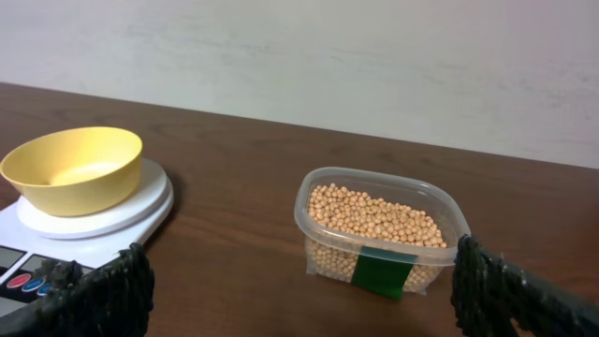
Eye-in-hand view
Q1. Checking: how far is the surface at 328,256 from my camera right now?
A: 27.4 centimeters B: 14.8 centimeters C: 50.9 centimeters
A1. A: 27.4 centimeters

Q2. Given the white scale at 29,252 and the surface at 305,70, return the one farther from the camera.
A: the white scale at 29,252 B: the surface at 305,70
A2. B: the surface at 305,70

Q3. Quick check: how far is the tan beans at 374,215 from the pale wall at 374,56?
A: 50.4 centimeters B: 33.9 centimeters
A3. B: 33.9 centimeters

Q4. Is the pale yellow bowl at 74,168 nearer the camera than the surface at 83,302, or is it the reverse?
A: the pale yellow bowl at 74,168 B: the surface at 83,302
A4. B: the surface at 83,302

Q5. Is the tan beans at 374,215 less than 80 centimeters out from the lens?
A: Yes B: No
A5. A: Yes

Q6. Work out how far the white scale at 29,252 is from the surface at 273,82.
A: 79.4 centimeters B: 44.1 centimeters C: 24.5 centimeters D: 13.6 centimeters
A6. B: 44.1 centimeters

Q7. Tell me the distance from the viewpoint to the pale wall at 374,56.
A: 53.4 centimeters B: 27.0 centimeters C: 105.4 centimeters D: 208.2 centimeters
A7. A: 53.4 centimeters

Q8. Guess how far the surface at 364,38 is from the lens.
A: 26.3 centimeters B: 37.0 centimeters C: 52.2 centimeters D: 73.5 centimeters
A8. C: 52.2 centimeters

